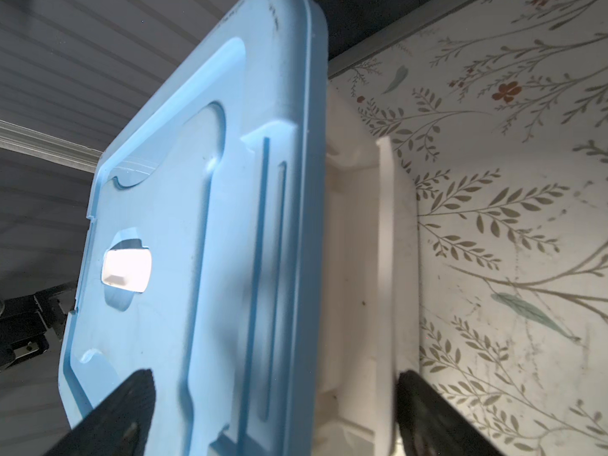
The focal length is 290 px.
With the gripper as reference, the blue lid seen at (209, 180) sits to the left.
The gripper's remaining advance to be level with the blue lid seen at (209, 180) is 6 centimetres.
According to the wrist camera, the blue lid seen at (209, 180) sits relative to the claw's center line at 5 centimetres up.
